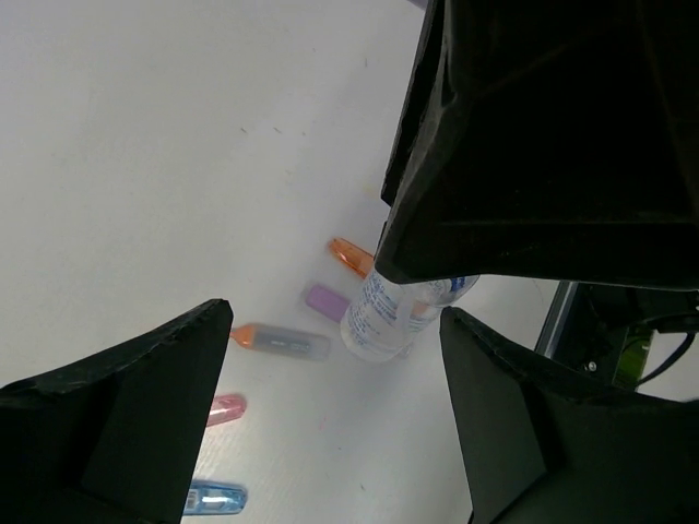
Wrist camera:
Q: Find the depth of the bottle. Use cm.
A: 17 cm
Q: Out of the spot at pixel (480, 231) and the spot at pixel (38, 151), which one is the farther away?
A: The spot at pixel (38, 151)
